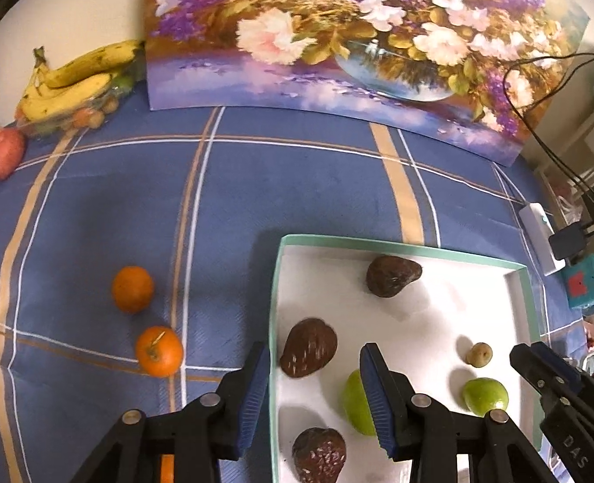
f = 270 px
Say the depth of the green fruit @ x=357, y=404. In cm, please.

Looks like 15.0cm.

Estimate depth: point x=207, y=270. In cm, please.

Around 20.8cm.

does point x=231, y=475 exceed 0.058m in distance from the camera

Yes

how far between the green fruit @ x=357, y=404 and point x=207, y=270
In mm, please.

approx 151mm

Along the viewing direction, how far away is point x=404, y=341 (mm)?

Looks like 205mm.

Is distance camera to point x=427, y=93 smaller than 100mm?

No

